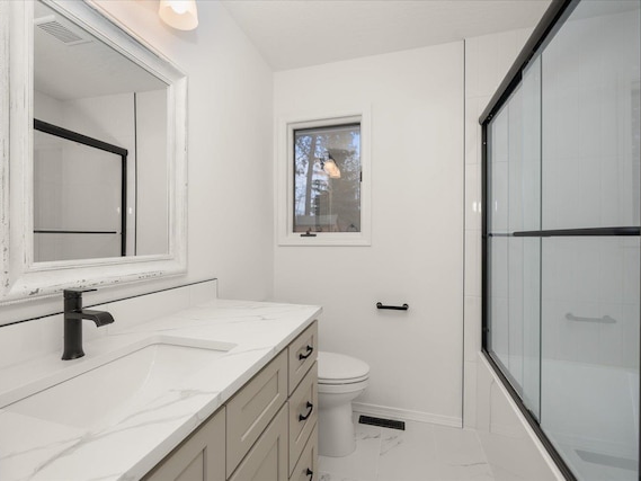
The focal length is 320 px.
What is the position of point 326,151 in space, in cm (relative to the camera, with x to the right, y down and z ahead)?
(4, -66, 240)

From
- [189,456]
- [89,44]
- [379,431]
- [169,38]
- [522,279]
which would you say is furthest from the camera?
[379,431]

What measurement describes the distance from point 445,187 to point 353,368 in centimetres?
126

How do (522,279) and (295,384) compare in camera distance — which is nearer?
(295,384)

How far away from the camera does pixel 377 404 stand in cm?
219

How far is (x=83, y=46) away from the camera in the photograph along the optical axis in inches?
37.2

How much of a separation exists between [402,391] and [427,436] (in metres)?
0.28

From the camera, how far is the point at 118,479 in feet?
1.32

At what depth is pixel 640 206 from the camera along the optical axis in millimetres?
710

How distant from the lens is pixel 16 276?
749mm

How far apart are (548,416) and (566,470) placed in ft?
0.73

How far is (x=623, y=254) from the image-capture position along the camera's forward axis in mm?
871

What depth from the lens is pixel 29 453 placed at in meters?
0.44

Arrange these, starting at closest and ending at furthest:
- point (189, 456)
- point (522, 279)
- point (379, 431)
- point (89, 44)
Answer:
point (189, 456), point (89, 44), point (522, 279), point (379, 431)

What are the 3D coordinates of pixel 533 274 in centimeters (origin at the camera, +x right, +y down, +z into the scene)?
(91, 15, 142)

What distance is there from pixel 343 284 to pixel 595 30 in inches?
67.1

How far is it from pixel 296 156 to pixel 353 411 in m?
1.88

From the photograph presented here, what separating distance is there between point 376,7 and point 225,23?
824mm

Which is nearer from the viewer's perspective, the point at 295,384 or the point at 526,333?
the point at 295,384

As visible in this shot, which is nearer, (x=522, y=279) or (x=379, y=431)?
(x=522, y=279)

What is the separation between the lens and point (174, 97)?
4.33 feet

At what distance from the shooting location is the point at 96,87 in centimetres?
99

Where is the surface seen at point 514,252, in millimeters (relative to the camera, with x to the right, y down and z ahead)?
(948, 62, 1623)
